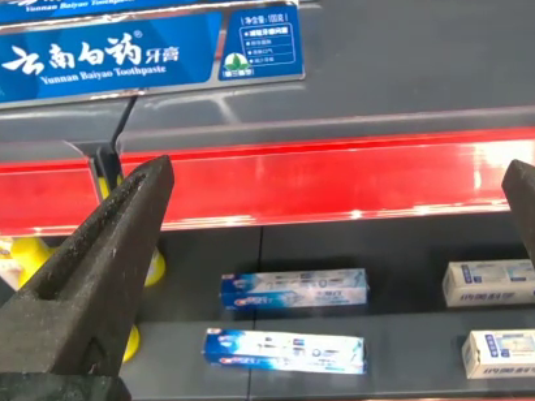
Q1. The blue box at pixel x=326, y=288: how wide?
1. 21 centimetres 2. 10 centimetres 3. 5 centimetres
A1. 3

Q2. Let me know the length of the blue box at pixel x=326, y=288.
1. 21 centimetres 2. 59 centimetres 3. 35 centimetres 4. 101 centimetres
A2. 1

